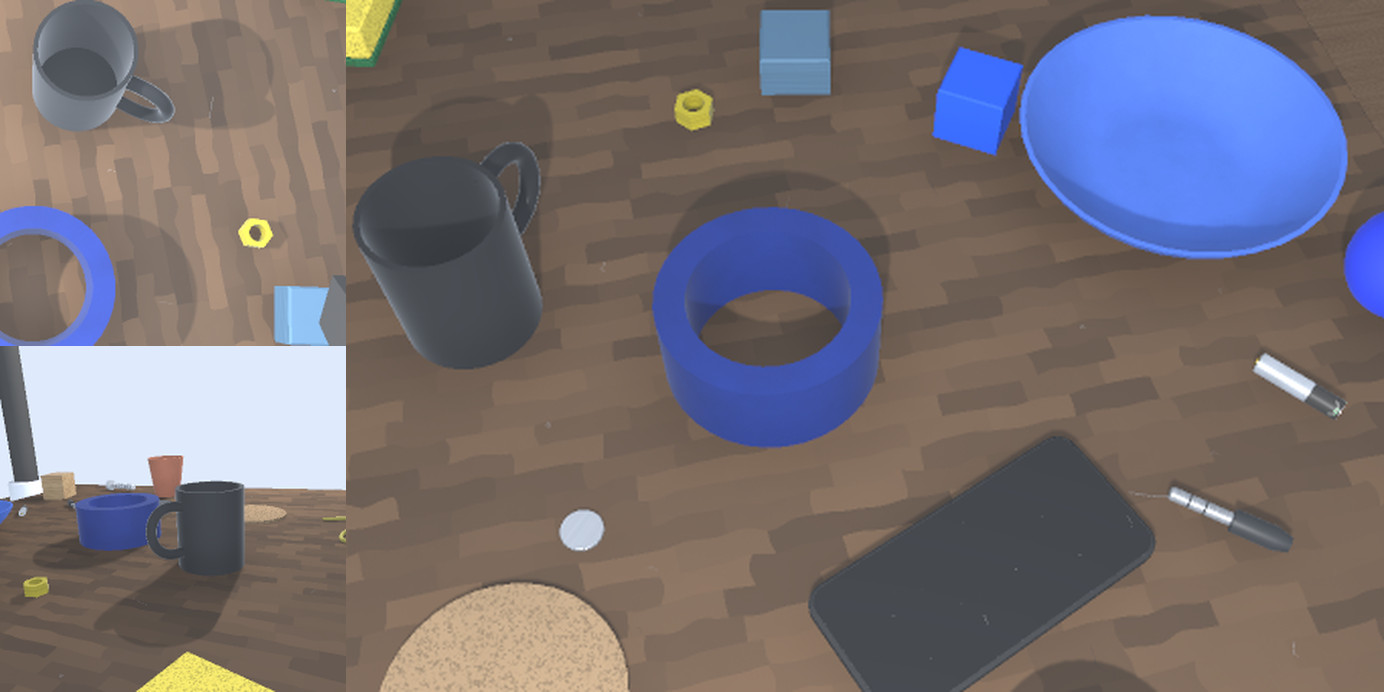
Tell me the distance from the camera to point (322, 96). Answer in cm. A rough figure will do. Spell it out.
Fifty-two centimetres
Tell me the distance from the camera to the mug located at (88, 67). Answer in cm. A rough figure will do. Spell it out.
Forty-eight centimetres
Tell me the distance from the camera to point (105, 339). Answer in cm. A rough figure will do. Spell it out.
Forty-five centimetres
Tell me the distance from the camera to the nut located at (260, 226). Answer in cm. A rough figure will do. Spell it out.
Forty-eight centimetres
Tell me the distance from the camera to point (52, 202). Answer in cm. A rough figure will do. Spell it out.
Forty-six centimetres
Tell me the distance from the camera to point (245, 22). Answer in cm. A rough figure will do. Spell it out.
Fifty-one centimetres
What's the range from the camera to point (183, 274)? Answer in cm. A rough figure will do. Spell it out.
Forty-seven centimetres
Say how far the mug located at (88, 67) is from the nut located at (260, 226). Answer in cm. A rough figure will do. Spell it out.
Seventeen centimetres
